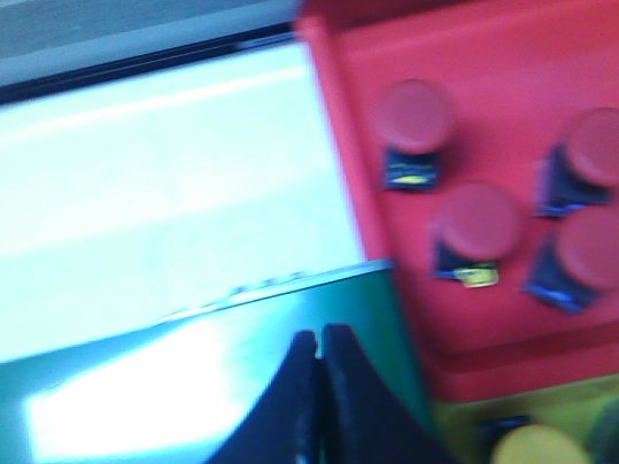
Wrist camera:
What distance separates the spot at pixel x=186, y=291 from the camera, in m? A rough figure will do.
About 0.34m.

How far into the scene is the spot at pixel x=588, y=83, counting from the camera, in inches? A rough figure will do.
Somewhere near 13in.

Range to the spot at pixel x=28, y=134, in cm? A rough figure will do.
Roughly 37cm.

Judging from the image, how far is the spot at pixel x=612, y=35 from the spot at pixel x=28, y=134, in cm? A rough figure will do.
It comes to 37cm.

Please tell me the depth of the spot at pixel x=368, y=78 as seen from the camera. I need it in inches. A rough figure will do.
Maybe 14in.

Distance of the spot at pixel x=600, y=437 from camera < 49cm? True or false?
True

